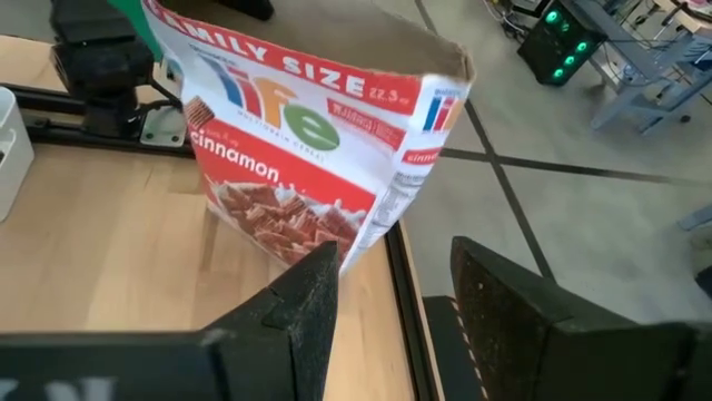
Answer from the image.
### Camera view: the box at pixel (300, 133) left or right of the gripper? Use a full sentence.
Relative to the gripper, the box at pixel (300, 133) is on the left.

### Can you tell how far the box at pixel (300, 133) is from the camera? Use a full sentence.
Relative to the camera, the box at pixel (300, 133) sits at a depth of 10.9 inches.

